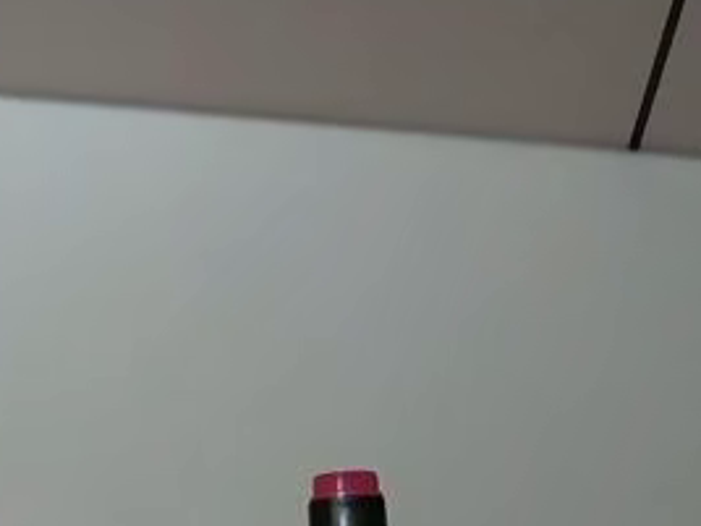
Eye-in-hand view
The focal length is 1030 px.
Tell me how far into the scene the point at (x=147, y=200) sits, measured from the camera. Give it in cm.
Estimated at 35.0 cm.
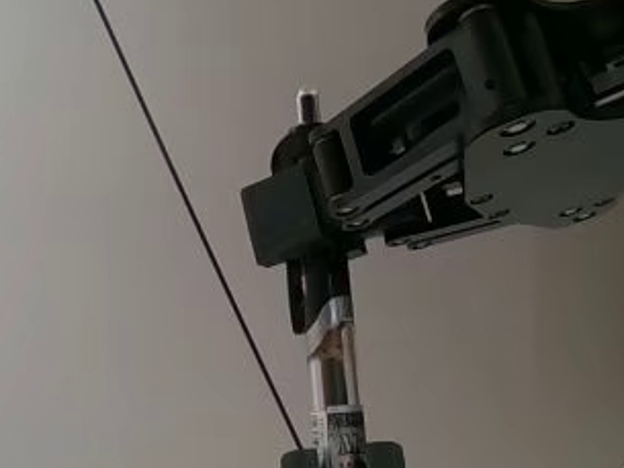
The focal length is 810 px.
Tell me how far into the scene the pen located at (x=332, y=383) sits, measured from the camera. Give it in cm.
Estimated at 17.9 cm.
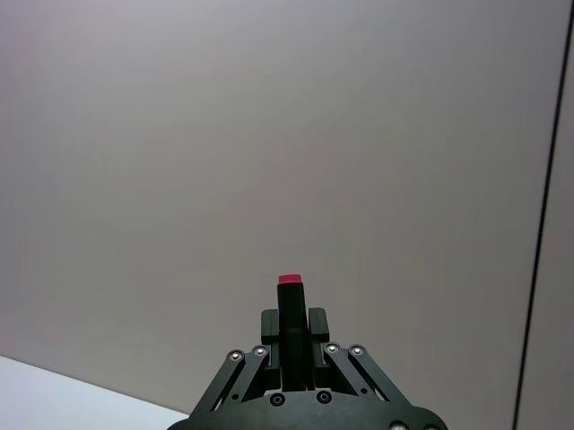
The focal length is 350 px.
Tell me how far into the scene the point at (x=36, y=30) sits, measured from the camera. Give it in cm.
Estimated at 49.0 cm.
